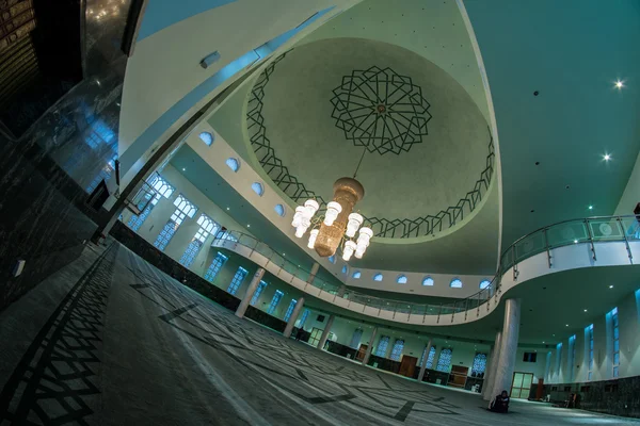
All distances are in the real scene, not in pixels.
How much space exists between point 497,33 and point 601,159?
4.28m

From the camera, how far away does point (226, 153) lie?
50.8 ft

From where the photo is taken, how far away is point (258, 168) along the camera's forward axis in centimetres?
1722

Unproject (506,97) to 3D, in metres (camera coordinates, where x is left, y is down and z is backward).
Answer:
(-4.41, -2.74, -7.10)

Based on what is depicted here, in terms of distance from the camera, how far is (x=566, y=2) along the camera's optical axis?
543 cm

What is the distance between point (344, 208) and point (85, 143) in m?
9.53

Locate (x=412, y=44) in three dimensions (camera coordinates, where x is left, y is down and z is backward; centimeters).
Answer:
(-354, -648, -1148)

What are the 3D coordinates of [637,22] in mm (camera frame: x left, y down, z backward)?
(-5589, -3353, -5273)

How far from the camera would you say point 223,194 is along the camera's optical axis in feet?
54.2

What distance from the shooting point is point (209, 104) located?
273 inches

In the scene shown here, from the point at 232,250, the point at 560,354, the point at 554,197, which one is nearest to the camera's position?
the point at 554,197

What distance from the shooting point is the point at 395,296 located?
794 inches

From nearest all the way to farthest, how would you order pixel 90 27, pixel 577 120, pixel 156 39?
pixel 90 27 < pixel 156 39 < pixel 577 120

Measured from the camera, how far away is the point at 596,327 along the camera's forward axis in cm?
854

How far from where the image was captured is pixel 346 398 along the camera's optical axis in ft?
9.82

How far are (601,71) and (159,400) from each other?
8736 millimetres

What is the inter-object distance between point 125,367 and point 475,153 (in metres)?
16.3

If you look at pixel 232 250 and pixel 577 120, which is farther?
pixel 232 250

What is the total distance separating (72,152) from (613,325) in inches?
444

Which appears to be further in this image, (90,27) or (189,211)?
(189,211)

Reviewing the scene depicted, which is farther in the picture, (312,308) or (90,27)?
(312,308)

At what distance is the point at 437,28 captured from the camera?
387 inches

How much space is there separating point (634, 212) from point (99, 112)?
10.4m
